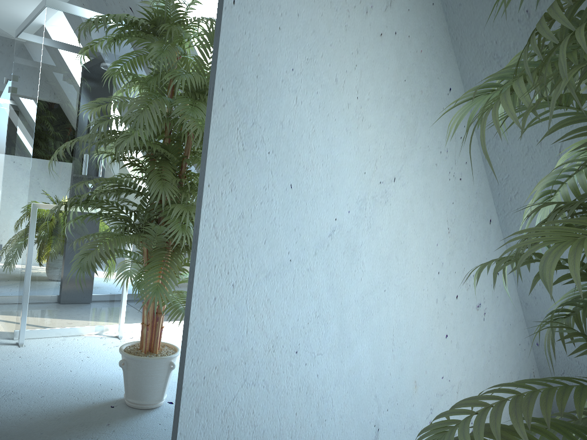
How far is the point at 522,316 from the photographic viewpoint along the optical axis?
8.03 ft

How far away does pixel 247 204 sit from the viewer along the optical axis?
143cm

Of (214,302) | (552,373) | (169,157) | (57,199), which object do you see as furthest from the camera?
(552,373)

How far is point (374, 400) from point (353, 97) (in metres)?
1.07

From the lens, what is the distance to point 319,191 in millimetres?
1590

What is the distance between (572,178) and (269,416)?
1066mm

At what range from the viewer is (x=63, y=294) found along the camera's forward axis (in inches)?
46.0

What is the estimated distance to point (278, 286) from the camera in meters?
1.53

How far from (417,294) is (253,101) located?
3.27ft

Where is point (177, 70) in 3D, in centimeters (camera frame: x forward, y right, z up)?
(129, -29, 38)

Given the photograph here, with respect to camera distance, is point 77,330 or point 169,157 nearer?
point 77,330

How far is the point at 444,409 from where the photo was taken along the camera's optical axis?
2119 millimetres

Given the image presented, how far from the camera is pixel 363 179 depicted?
5.59 feet

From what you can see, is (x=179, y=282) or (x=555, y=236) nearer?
(x=555, y=236)

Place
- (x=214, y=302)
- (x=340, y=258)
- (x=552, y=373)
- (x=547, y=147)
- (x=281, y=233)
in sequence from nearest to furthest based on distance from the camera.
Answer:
(x=214, y=302) → (x=281, y=233) → (x=340, y=258) → (x=547, y=147) → (x=552, y=373)

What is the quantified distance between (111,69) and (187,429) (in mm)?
950

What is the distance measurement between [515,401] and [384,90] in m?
1.25

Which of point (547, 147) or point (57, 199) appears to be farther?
point (547, 147)

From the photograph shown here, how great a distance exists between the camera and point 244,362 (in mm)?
1475

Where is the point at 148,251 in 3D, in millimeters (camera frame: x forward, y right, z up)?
(1282, -367, -79)

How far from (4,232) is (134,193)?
29cm

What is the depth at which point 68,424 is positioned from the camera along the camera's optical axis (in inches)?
47.3

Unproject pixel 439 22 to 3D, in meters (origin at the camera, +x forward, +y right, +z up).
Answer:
(1.87, 0.54, 0.73)
